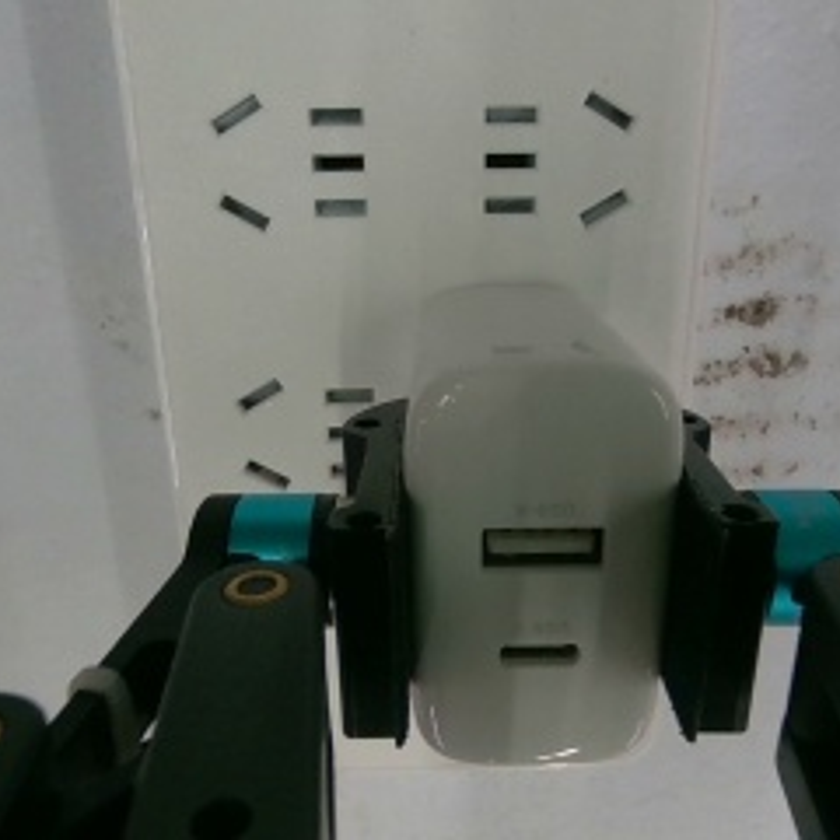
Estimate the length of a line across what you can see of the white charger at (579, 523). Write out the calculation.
Physical span ≈ 2.8 cm
Edges: (414, 523), (670, 523)
Span in pixels = 670 - 414 = 256 px
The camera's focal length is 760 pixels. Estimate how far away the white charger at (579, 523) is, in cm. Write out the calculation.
Depth = focal length * physical span / span in pixels = 760 * 2.8 / 256 = 8.3 cm
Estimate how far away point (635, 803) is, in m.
0.19
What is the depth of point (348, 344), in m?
0.12
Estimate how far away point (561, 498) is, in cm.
8.0
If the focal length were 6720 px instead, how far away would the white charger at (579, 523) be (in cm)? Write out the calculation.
Depth = focal length * physical span / span in pixels = 6720 * 2.8 / 256 = 73.5 cm
